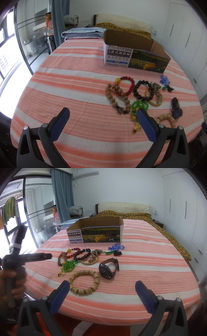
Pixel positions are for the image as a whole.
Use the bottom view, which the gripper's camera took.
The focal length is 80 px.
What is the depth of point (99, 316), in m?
0.135
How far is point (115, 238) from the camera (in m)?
0.361
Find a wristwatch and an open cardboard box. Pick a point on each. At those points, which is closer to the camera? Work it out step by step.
Wristwatch: at (108, 268), depth ≈ 20.5 cm
Open cardboard box: at (95, 232), depth ≈ 35.5 cm
Comparison: 20.5 < 35.5
Closer: wristwatch
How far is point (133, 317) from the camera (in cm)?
12.5
